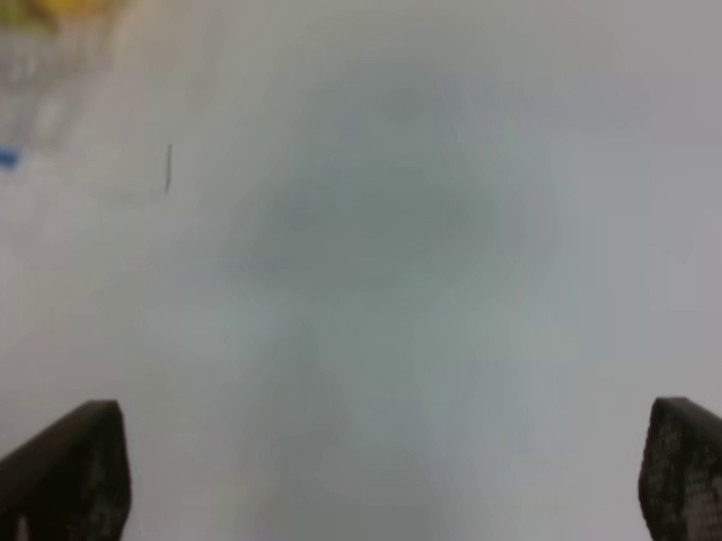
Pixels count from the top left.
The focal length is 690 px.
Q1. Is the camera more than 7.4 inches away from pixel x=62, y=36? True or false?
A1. true

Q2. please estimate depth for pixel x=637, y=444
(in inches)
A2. I'd estimate 13.7 inches.

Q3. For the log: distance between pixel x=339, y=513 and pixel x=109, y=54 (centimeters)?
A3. Around 32.4 centimeters, point to point.

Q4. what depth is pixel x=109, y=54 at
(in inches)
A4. Pixel x=109, y=54 sits about 17.9 inches away.

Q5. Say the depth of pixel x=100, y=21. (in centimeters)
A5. Its depth is about 46.4 centimeters.

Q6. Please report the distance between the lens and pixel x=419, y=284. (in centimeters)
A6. Its depth is about 38.7 centimeters.

